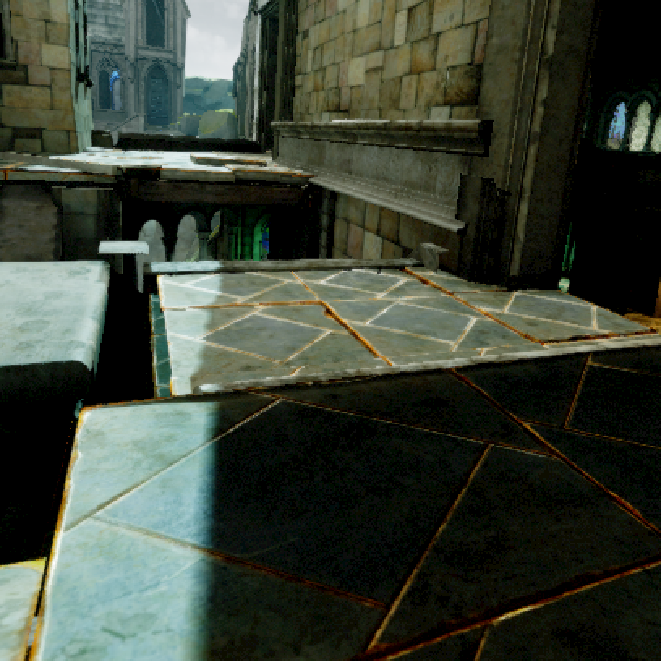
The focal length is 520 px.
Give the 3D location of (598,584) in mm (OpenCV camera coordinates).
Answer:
(480, 442, 961)

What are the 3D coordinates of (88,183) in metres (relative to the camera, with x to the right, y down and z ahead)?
(-3.21, -1.99, 6.94)

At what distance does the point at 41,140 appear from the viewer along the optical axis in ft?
26.6

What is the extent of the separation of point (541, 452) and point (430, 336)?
181 centimetres

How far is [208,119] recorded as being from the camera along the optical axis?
4101 cm

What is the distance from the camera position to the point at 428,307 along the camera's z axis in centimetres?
366

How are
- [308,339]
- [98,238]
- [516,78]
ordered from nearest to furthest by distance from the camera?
[308,339] < [516,78] < [98,238]

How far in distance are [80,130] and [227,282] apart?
6683 mm

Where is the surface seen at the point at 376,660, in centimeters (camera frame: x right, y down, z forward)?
(7, 47, 83)

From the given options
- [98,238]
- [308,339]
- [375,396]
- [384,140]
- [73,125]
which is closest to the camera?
[375,396]

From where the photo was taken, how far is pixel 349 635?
0.86 meters

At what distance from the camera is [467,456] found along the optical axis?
4.29 feet

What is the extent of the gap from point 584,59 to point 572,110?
1.30 feet

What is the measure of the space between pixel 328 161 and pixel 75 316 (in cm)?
582

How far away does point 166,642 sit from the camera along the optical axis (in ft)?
2.75

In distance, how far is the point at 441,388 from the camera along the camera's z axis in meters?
1.64

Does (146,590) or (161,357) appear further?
(161,357)

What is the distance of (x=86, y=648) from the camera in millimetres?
830

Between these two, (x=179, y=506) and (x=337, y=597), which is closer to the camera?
(x=337, y=597)

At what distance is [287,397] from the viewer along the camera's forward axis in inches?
60.5

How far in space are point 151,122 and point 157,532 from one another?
55806mm

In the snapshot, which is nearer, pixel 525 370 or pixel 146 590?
pixel 146 590

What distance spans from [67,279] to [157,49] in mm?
46688
